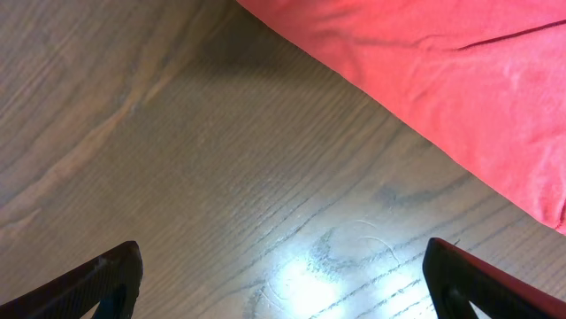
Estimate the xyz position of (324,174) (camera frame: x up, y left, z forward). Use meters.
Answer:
(-0.013, -0.035, 0.230)

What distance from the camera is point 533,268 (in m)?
0.222

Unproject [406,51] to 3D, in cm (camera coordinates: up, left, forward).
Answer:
(7.9, -9.4, 21.3)

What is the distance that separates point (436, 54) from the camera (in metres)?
0.211

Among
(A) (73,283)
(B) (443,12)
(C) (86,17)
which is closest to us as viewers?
(A) (73,283)

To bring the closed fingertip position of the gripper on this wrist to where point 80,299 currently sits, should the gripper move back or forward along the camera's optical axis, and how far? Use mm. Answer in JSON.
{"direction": "back", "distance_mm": 24}

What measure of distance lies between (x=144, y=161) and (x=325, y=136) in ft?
0.502

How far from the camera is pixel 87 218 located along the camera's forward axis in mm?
254

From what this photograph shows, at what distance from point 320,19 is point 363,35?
0.114 feet

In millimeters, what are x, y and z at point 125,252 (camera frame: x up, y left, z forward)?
(-29, 48, 89)

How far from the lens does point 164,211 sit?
246 mm

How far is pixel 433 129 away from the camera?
21.8 centimetres

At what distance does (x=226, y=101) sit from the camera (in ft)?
0.759

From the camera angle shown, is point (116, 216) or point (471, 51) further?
point (116, 216)

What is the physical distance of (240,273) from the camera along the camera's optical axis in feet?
0.805

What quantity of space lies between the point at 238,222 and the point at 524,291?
0.201 metres

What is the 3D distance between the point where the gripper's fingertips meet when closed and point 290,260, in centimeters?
15.4

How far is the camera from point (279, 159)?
232mm

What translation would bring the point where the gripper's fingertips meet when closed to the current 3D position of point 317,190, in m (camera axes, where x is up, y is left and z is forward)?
(0.009, -0.030, 0.137)

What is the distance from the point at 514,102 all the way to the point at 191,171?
0.254m

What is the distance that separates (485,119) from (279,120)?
0.154 meters

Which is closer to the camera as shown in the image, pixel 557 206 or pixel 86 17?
pixel 557 206

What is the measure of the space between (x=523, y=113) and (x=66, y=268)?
402 mm

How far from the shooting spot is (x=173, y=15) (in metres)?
0.228

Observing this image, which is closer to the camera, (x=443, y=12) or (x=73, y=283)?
(x=73, y=283)

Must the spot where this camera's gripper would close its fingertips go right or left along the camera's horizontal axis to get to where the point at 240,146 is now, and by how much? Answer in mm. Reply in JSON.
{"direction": "left", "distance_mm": 32}

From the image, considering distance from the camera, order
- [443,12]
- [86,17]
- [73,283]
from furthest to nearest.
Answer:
1. [86,17]
2. [443,12]
3. [73,283]
